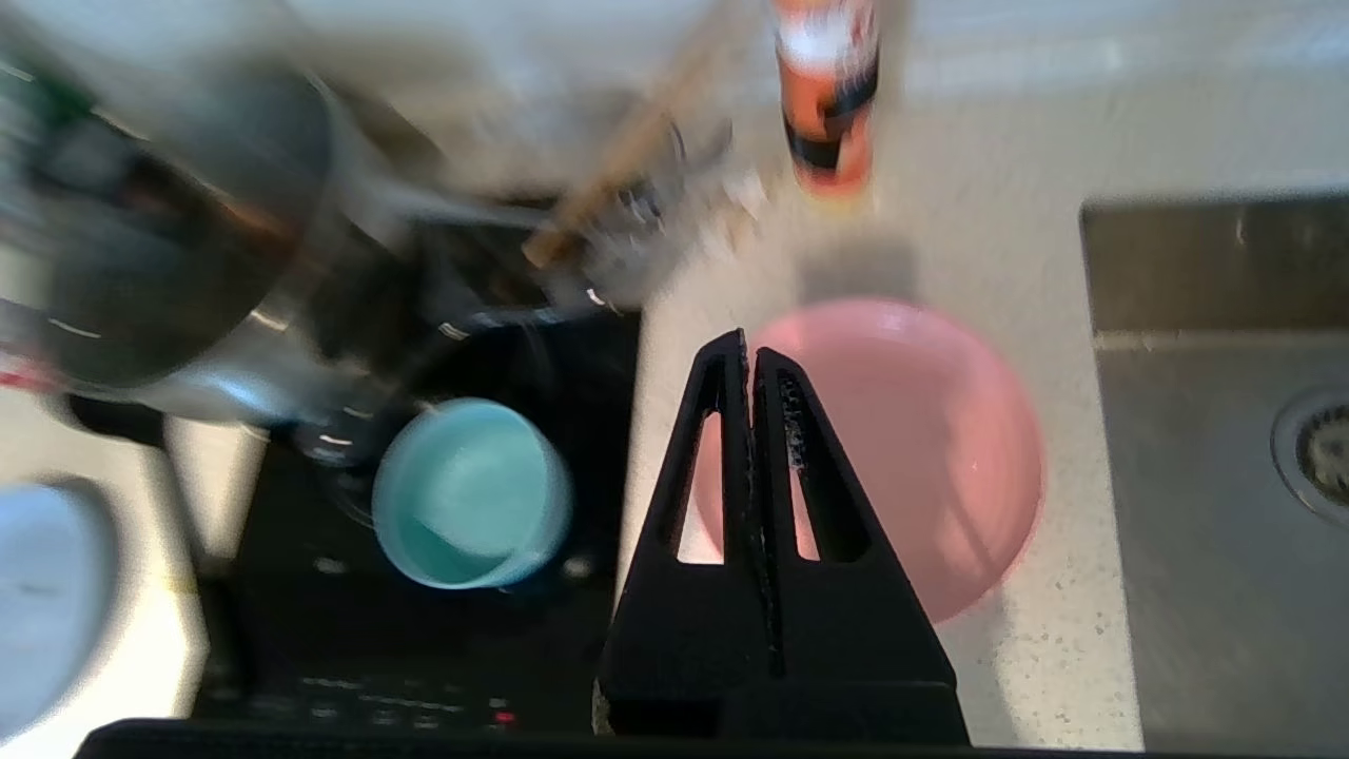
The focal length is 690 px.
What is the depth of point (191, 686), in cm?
47.4
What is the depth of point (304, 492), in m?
0.510
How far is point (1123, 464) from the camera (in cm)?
41.0
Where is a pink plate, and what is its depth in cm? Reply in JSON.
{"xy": [926, 454], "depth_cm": 41.5}
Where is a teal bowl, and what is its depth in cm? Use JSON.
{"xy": [472, 493], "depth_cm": 46.1}
